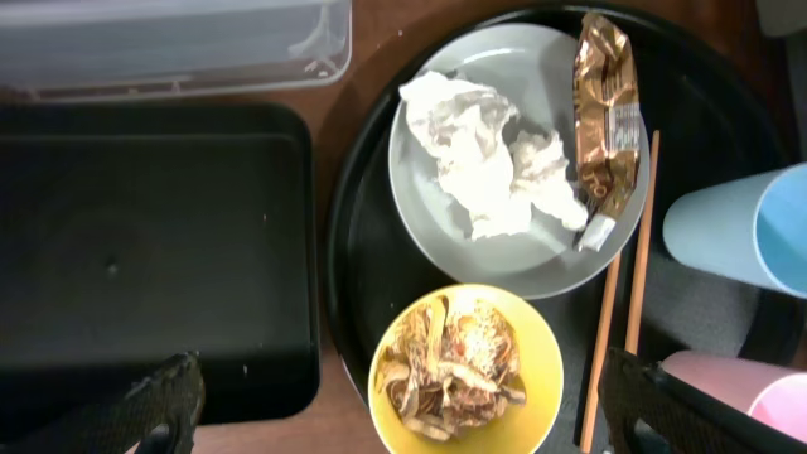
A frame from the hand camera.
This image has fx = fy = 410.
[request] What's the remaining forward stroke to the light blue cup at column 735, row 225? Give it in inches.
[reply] 5.8 in.
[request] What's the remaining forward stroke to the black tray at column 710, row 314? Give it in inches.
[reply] 7.4 in.
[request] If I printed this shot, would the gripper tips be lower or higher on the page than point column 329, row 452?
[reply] Higher.
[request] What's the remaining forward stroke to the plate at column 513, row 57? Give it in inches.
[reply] 9.7 in.
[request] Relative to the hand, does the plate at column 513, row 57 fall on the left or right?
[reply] Right.
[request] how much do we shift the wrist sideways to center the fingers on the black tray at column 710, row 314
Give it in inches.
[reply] Right: 9.5 in.
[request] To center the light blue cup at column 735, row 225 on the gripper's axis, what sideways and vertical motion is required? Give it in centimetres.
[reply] Right: 19.7 cm; down: 3.2 cm.
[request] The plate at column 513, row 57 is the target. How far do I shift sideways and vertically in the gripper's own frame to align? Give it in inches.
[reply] Right: 3.1 in; up: 2.1 in.
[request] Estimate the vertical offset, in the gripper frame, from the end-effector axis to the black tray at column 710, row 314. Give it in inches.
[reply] Down: 5.1 in.
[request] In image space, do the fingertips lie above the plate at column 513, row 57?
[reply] No.
